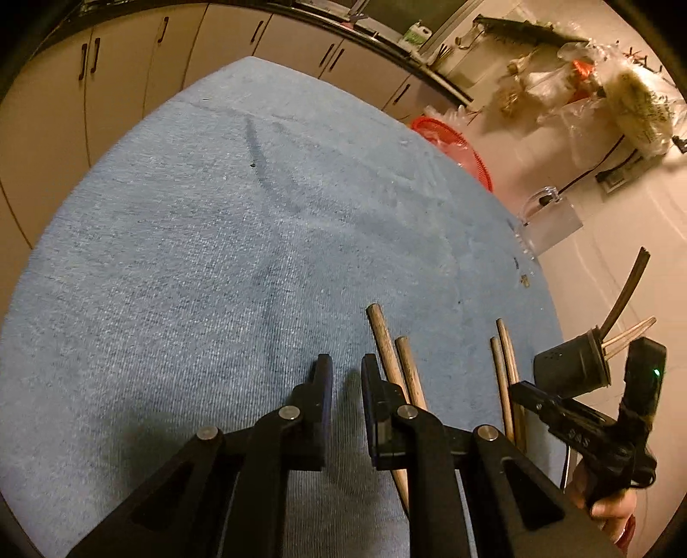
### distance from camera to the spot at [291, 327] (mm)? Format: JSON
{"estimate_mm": 129}

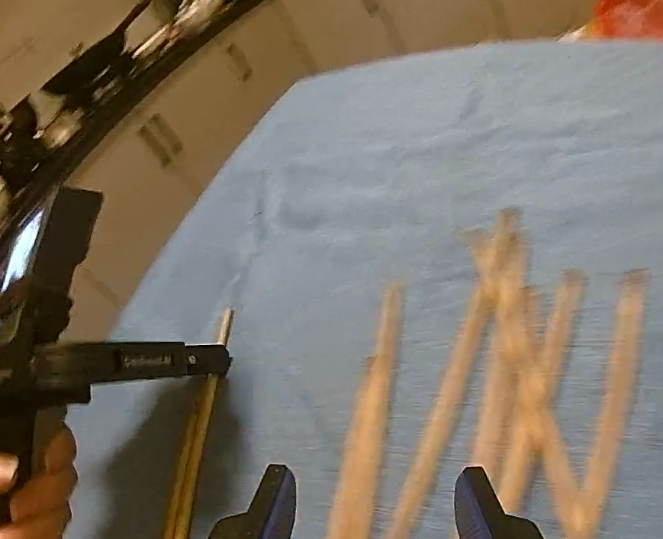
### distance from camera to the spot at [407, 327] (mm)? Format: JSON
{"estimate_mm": 263}

